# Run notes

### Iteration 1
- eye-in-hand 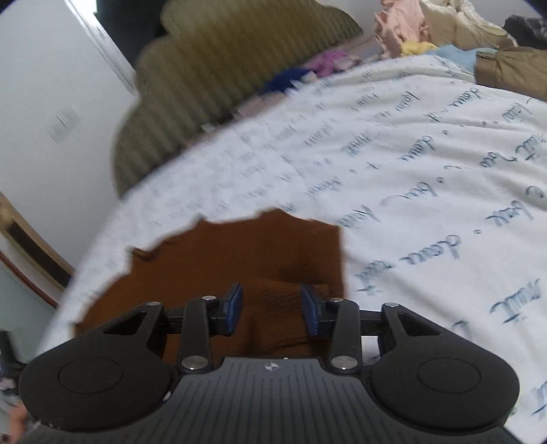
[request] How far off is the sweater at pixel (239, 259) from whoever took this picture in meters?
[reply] 0.26

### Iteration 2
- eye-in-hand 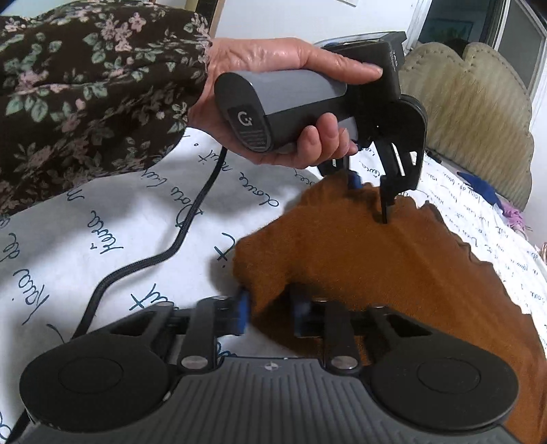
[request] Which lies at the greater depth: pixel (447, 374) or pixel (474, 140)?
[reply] pixel (474, 140)
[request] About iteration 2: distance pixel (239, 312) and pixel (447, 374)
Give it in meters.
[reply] 0.08
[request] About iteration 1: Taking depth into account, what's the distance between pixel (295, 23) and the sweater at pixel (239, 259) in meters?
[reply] 1.70
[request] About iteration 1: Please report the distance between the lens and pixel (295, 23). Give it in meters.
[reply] 1.26
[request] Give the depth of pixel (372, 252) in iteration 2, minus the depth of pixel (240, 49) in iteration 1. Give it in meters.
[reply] -0.96
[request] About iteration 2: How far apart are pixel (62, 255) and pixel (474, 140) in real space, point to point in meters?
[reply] 1.68
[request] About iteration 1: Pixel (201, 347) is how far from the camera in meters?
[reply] 0.06
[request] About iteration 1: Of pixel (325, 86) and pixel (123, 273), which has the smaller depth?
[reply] pixel (123, 273)
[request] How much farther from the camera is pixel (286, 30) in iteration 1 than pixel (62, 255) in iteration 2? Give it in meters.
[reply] 1.13
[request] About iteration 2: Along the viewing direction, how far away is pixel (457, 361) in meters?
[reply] 0.05
